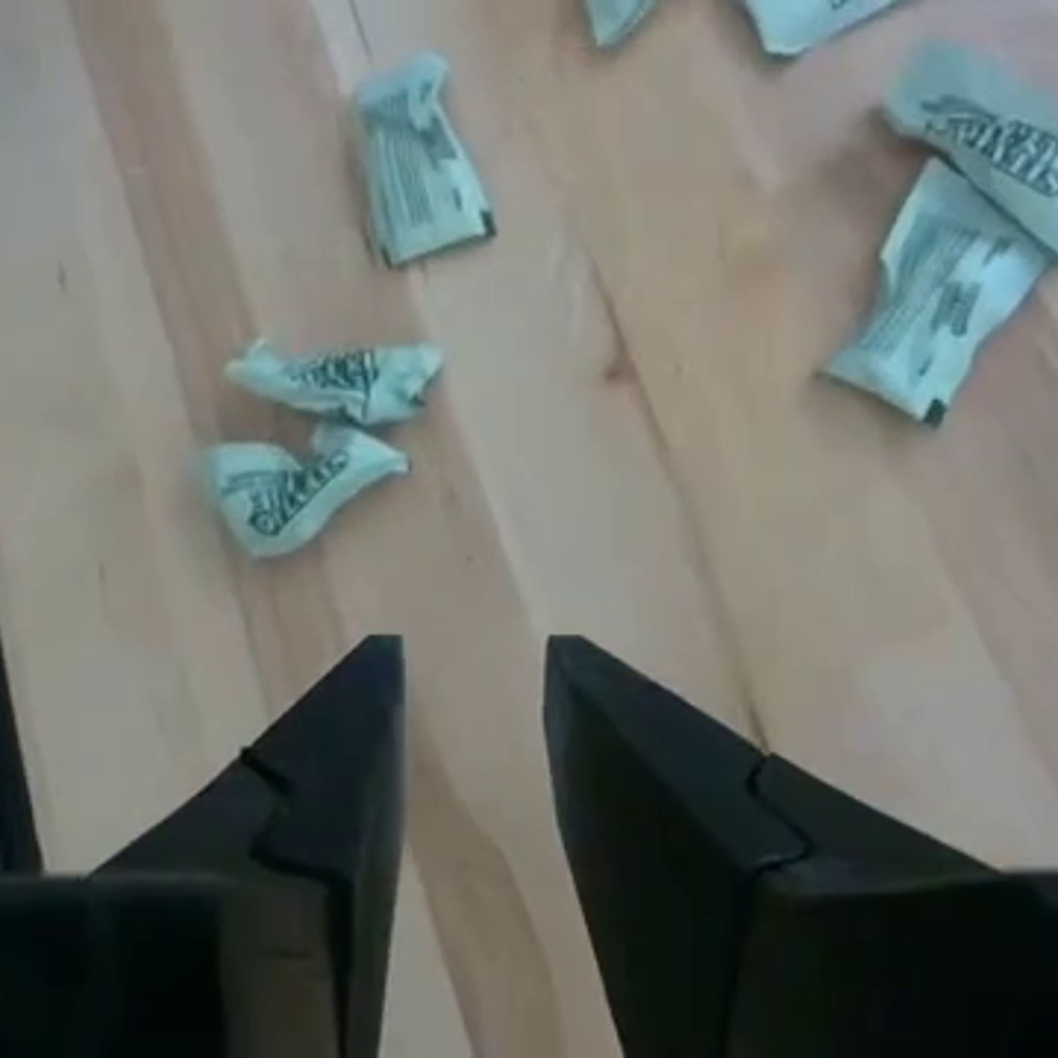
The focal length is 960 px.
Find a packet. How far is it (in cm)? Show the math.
Position in the image: (968, 263)
Endpoints: (887, 270), (995, 328)
Size in the image = √((995 − 887)² + (328 − 270)²) = 123 px
Physical size ≈ 2.6 cm
Depth = focal length × physical size / size in the image = 960 × 2.6 / 123 = 20.3 cm
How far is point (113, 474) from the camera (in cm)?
26.8
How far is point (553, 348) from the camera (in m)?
0.241
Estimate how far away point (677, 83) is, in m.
0.248
